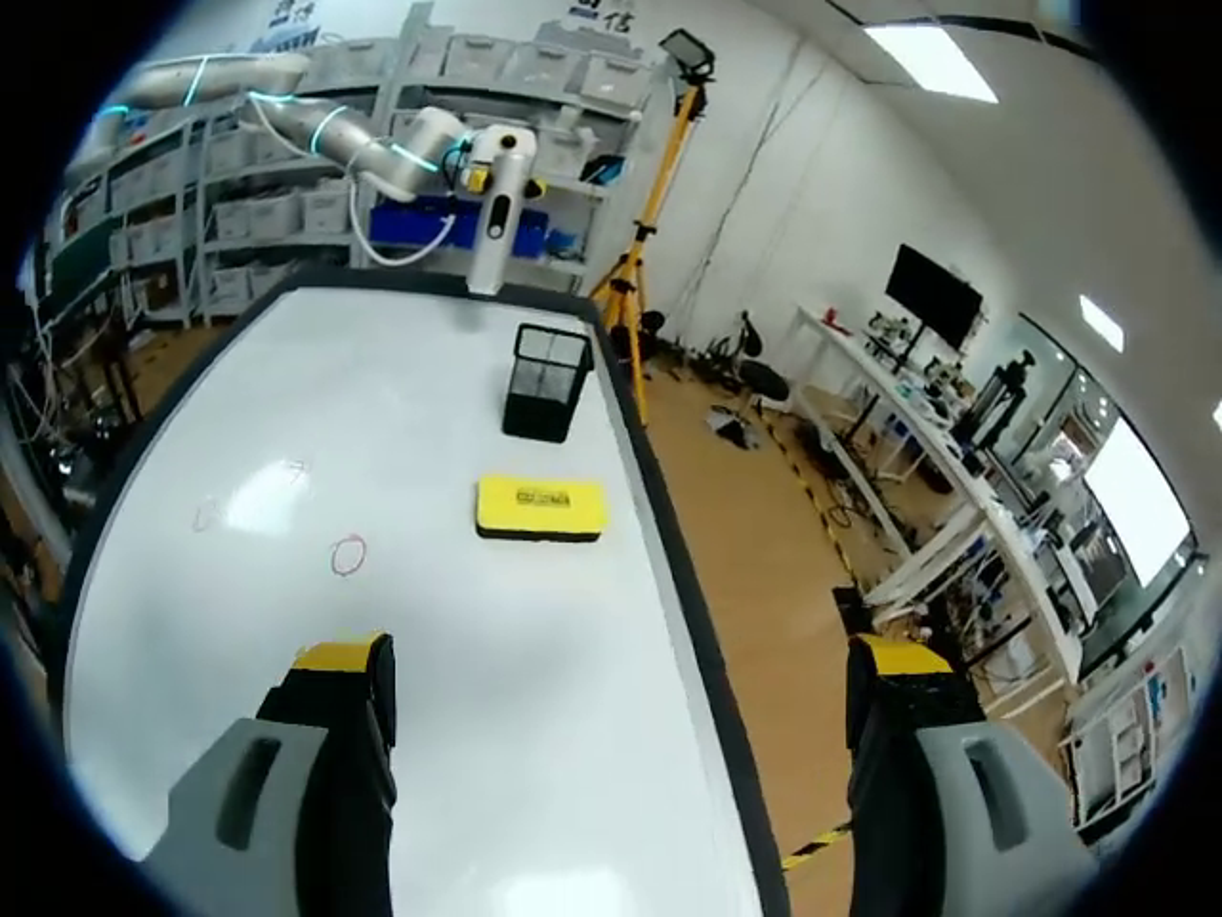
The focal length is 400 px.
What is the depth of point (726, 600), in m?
1.34
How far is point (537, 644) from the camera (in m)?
0.26
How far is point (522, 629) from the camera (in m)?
0.27
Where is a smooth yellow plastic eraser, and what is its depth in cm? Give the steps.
Position in the image: (516, 507)
Edges: (478, 506), (606, 514)
Span in pixels = sqrt((606 - 478)^2 + (514 - 506)^2) = 128 px
Actual span: about 10.7 cm
Distance from the camera = focal length * actual span / span in pixels = 400 * 10.7 / 128 = 33.4 cm
